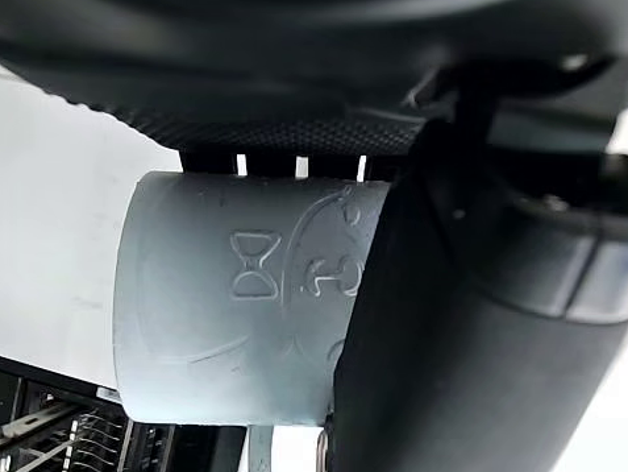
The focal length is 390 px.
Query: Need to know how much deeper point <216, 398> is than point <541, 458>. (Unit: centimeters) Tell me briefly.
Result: Just about 3.3 cm.
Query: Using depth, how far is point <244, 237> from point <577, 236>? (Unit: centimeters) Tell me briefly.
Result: Roughly 6.2 cm.
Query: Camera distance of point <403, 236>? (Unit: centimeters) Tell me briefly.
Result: 5.2 cm, roughly.
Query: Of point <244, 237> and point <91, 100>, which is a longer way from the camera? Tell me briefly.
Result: Looks like point <244, 237>.
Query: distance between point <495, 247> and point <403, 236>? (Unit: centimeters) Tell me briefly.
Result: Somewhere around 1.2 cm.
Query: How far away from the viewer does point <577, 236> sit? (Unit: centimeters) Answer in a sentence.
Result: That's 4.0 cm.
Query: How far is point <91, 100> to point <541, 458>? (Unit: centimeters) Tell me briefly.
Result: Approximately 8.1 cm.
